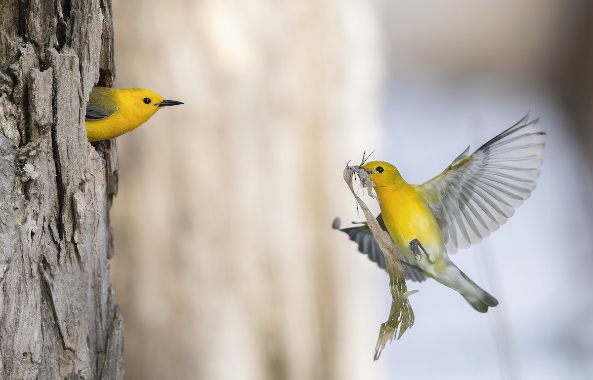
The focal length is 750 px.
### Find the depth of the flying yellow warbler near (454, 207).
Approximately 18.9 inches

